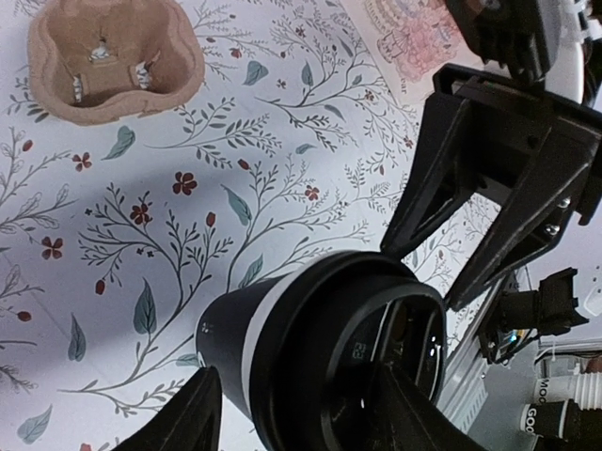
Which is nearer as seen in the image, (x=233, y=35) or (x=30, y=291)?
(x=30, y=291)

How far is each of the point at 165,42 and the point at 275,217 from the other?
0.473 ft

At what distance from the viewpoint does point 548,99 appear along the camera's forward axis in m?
0.104

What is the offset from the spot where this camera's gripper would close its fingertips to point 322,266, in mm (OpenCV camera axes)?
(7, -37, 7)

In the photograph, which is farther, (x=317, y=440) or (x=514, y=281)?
(x=514, y=281)

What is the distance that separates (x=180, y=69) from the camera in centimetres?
17.1

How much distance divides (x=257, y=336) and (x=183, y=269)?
0.369ft

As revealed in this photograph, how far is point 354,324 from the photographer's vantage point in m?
0.085

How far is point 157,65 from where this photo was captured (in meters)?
0.179

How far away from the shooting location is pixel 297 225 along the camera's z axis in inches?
9.62

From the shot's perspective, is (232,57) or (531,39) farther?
(232,57)

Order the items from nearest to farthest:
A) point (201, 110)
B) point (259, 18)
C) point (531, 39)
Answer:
point (531, 39) < point (201, 110) < point (259, 18)

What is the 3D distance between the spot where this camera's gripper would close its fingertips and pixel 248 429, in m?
0.131

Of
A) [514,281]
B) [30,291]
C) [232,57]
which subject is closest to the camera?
[30,291]

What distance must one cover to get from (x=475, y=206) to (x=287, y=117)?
0.354 meters

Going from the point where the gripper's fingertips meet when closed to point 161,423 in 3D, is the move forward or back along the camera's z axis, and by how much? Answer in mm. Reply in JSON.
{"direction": "back", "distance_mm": 34}

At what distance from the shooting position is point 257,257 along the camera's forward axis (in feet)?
0.716

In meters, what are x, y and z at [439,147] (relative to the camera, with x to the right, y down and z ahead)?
(0.061, -0.031, 0.127)

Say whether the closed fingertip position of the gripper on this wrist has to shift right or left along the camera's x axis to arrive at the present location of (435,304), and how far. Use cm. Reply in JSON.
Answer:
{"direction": "right", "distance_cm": 4.9}

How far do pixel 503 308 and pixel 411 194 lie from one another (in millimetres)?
424

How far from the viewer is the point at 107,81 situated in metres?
0.175

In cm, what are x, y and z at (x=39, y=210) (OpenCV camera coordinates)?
(-14.6, -0.6, 14.1)

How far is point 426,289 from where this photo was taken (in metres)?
0.102

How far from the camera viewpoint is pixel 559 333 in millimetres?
331

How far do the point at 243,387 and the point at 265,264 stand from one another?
0.445ft

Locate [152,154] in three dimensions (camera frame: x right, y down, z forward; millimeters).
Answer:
(-93, -43, 189)

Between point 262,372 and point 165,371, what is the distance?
116 mm
